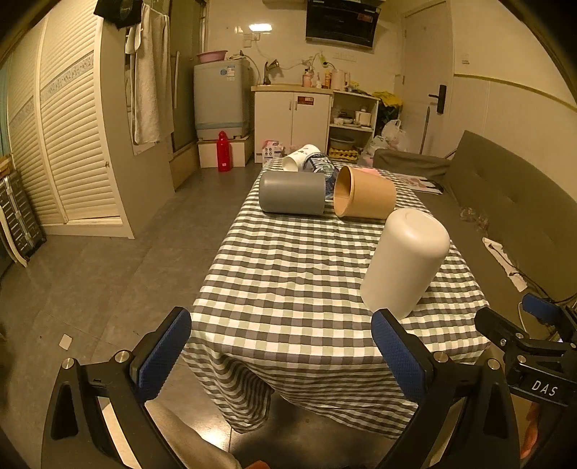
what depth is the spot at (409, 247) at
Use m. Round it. Depth: 0.16 metres.
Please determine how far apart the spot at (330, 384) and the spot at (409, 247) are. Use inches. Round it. About 7 inches apart.
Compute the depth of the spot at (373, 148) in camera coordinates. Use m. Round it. Approximately 1.91 metres.
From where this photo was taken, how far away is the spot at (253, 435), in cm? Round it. Around 46 centimetres.
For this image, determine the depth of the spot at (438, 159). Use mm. Around 1100 millimetres.
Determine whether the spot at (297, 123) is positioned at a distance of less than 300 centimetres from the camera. Yes.
